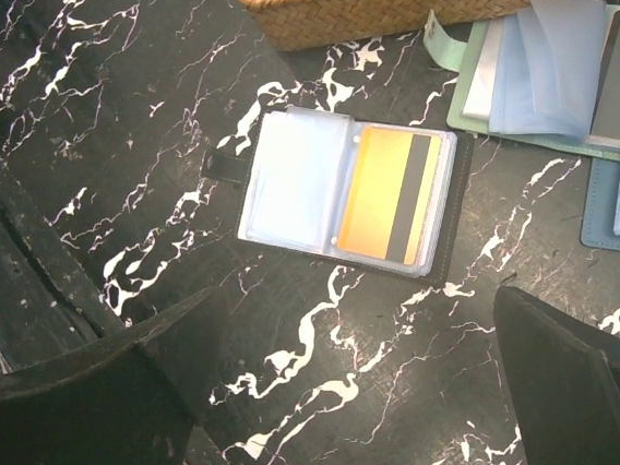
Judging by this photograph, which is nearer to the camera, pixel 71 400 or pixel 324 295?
pixel 71 400

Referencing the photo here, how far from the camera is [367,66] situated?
341 millimetres

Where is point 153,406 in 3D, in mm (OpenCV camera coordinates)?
(-32, 36, 101)

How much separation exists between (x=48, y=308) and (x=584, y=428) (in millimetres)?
420

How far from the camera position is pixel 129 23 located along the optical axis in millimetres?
412

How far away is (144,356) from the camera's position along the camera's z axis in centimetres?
9.8

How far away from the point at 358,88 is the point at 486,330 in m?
0.190

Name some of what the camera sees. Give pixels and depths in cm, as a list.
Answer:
- black marbled table (68, 132): 41.9 cm
- wicker basket (394, 6): 29.5 cm
- yellow-orange card (384, 192): 31.3 cm
- green holder (558, 72): 25.0 cm
- card holder (286, 177): 33.9 cm

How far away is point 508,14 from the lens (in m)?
0.301

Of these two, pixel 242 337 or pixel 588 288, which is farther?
pixel 242 337

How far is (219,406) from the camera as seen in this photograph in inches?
13.73

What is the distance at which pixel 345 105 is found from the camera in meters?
0.343

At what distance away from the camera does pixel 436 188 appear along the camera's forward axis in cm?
30.0

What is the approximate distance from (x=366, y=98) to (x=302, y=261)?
0.125 meters

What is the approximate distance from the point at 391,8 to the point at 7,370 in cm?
40.5

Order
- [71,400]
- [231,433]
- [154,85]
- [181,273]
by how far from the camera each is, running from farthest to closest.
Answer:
[154,85] > [181,273] > [231,433] > [71,400]

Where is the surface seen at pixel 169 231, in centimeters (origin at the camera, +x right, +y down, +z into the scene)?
(-10.6, 0.0, 37.8)

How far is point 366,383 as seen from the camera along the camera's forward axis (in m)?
0.316
